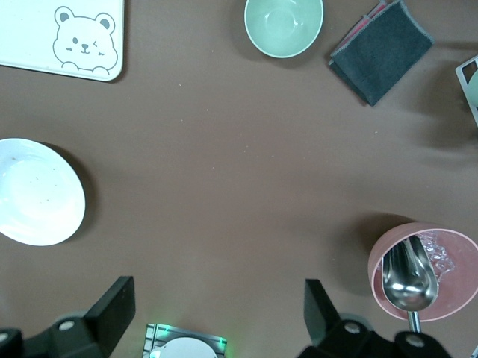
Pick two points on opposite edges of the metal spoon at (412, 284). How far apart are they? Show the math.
True span ≈ 9.7 cm
Endpoints: (387, 296), (434, 275)
Apparent span = sqrt((434 - 387)^2 + (296 - 275)^2) = 51 px
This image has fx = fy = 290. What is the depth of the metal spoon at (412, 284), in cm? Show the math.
Distance from the camera = focal length * true span / apparent span = 290 * 9.7 / 51 = 55.2 cm
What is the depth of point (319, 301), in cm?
12.4
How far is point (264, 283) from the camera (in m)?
0.645
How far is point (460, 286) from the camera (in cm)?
55.1
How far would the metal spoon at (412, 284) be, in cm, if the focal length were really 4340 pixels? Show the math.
Distance from the camera = focal length * true span / apparent span = 4340 * 9.7 / 51 = 825.5 cm
